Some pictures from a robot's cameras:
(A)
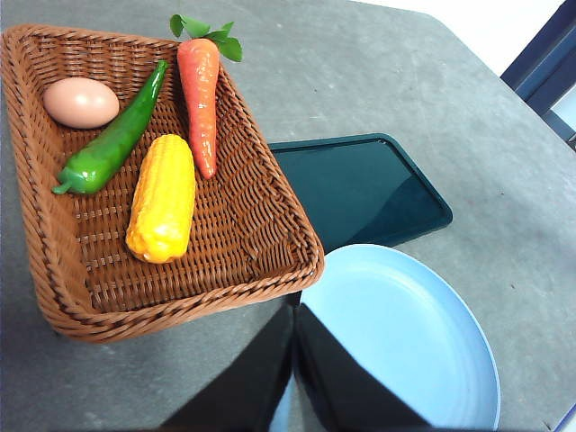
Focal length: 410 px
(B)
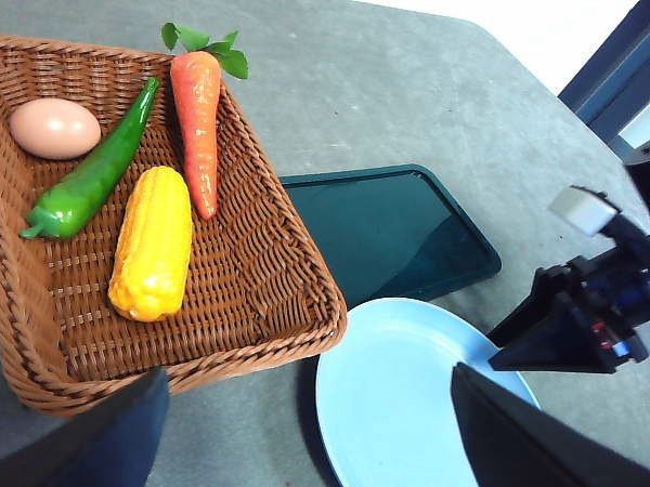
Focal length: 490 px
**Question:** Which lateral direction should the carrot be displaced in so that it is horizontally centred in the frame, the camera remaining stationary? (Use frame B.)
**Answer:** right

